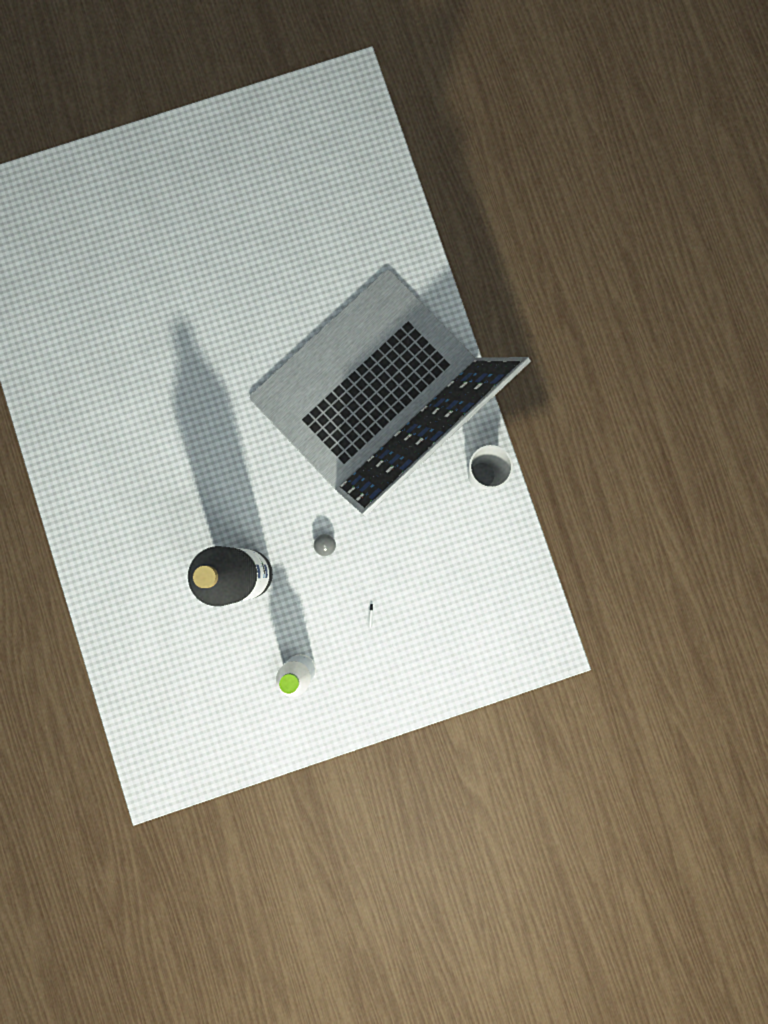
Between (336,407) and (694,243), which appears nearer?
(336,407)

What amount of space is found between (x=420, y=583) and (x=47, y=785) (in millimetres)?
1296

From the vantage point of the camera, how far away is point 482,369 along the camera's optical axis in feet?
3.959

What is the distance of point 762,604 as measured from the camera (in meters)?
1.940

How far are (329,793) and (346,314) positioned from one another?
4.142 ft

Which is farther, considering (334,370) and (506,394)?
(506,394)

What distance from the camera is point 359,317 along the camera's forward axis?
129.9 cm

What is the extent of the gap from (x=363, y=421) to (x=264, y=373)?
0.203 meters

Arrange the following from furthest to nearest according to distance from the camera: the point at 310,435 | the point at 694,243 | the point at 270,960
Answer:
1. the point at 694,243
2. the point at 270,960
3. the point at 310,435

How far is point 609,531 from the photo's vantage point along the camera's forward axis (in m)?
1.955

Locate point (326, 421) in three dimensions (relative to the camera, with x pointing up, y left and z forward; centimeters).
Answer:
(16.2, 10.3, 128.4)

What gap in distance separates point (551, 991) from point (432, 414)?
1597 millimetres

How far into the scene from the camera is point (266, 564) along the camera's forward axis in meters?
1.230

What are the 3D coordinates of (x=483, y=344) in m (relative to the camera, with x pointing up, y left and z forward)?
(0.466, -0.277, 1.994)

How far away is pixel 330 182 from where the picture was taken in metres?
1.330

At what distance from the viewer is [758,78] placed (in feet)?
6.729

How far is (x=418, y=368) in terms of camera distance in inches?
50.81
